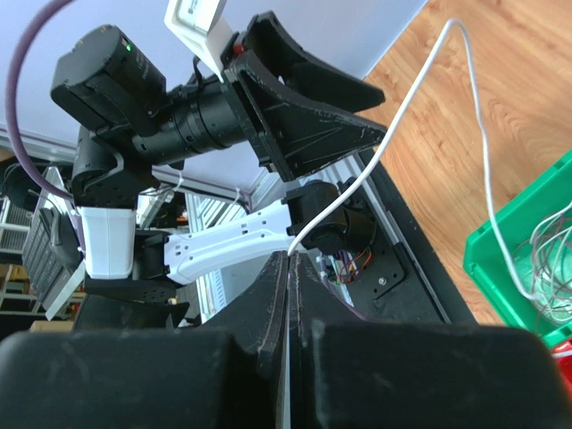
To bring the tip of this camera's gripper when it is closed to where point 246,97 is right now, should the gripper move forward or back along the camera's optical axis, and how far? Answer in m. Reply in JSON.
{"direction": "forward", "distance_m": 0.117}

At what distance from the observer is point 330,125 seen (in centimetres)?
28.3

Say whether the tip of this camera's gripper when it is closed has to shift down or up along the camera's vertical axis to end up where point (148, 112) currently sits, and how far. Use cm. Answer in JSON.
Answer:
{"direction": "up", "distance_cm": 9.6}

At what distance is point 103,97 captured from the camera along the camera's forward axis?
0.911ft

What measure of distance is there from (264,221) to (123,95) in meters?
0.28

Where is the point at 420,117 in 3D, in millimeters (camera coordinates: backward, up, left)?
(-566, 144, -199)

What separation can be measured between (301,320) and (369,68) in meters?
0.68

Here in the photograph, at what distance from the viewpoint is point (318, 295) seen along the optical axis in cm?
9.5

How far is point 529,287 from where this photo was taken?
0.41 m

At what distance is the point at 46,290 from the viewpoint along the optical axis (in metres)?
0.78

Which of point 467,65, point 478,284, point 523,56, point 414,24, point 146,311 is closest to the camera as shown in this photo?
point 478,284

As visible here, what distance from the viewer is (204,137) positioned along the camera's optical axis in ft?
1.03

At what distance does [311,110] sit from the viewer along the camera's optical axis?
0.27 metres

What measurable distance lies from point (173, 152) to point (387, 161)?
37.4 cm

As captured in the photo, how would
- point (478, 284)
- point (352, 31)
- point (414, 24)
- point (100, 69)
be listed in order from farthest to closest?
point (352, 31)
point (414, 24)
point (478, 284)
point (100, 69)

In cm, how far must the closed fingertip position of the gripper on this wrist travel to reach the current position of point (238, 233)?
38.3

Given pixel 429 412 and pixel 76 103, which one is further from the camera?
pixel 76 103

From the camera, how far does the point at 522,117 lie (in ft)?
1.47

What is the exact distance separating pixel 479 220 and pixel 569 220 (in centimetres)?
9.5

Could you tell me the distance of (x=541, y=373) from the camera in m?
0.03

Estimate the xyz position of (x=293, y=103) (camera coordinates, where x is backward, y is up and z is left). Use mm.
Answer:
(-265, 77, -5)

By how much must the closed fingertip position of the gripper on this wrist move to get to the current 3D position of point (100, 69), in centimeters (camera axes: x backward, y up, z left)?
(-10.6, 11.4, 12.4)

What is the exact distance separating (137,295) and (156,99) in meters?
0.33

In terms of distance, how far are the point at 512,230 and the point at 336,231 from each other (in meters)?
0.20

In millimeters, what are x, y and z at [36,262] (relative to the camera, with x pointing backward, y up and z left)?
(-780, -98, 510)

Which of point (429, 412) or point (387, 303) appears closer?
point (429, 412)

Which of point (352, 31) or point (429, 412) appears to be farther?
point (352, 31)
